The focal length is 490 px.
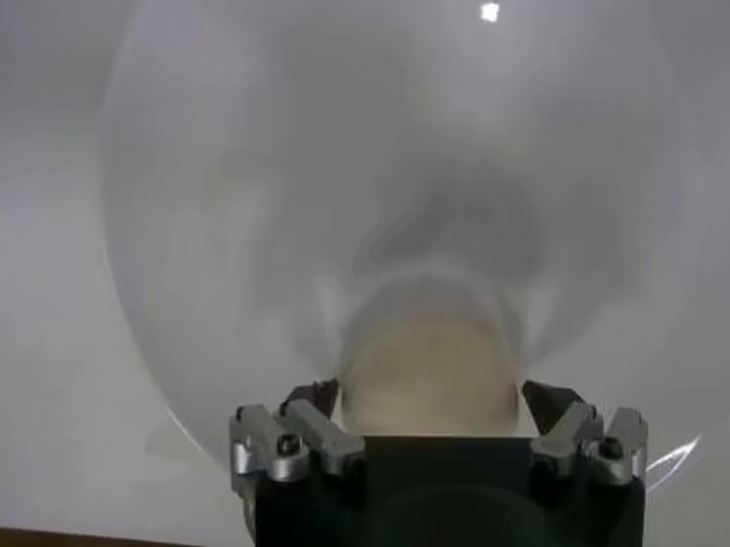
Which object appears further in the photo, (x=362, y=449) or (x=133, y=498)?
(x=133, y=498)

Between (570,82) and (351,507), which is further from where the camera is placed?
(570,82)

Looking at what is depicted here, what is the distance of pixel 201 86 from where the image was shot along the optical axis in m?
0.209

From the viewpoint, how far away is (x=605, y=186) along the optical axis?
230 mm

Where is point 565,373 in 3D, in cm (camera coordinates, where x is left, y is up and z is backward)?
(-10.2, -5.1, -24.1)

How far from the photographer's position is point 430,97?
0.222m

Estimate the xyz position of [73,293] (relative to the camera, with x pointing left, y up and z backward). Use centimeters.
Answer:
(12.9, -0.9, -23.2)

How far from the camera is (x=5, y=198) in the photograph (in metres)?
0.226

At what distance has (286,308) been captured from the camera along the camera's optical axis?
0.232m

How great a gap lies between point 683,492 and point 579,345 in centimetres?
11.2

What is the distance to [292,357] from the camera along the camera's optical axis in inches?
9.23

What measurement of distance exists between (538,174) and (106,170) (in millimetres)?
188

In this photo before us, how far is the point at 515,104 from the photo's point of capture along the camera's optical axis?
224mm

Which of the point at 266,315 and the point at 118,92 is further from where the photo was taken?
the point at 266,315

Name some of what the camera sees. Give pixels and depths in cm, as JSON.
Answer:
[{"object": "bun", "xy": [427, 372], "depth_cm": 23.2}]

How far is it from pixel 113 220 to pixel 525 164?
0.183 m

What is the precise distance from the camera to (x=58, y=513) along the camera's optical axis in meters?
0.243

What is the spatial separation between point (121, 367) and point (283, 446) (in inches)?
4.94
